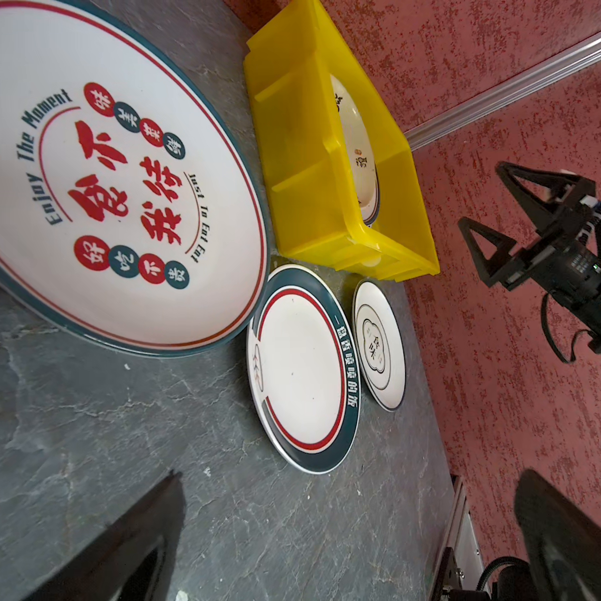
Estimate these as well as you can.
Seen from the gripper's frame, the fingertips reach the yellow plastic bin at (299, 48) by moving 45 millimeters left, 143 millimeters up and 332 millimeters forward.
The end effector points straight at the white plate at (78, 166) after shifting 147 millimeters left and 65 millimeters up.
Along the gripper's pointing direction, the blue-outlined plate at (302, 355) lies ahead of the fingertips by 213 millimeters.
Counting only the direction the gripper points, the white plate at (78, 166) is ahead of the jaw tips by 138 millimeters.
The arm's lateral step to align the jaws with the blue-outlined plate at (302, 355) is 44 millimeters left.
